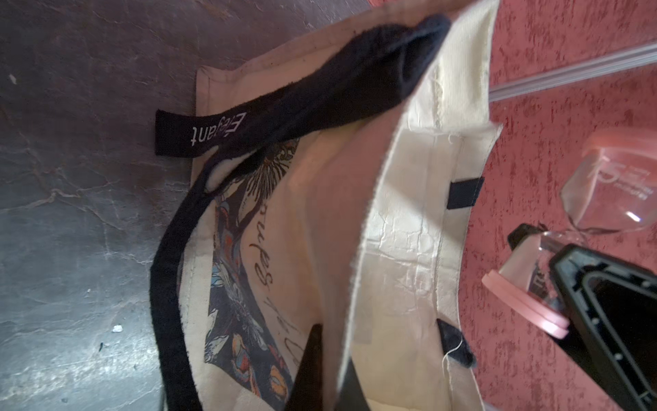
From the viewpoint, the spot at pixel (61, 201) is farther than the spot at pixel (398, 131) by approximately 10 cm.
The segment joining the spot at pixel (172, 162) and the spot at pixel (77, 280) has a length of 11 cm.
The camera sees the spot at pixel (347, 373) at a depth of 7 cm.
